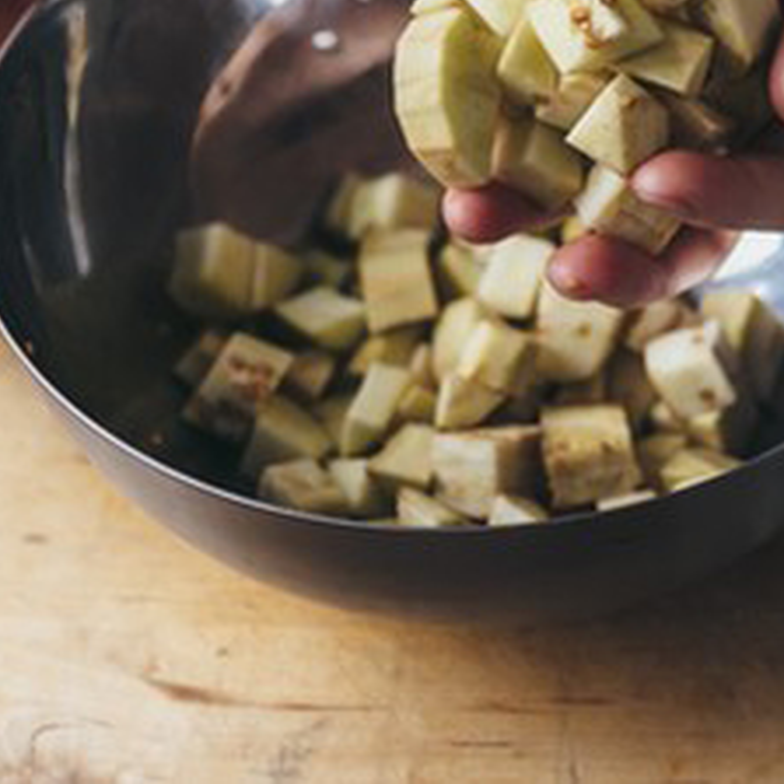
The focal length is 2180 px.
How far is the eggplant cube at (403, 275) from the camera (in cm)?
42.0
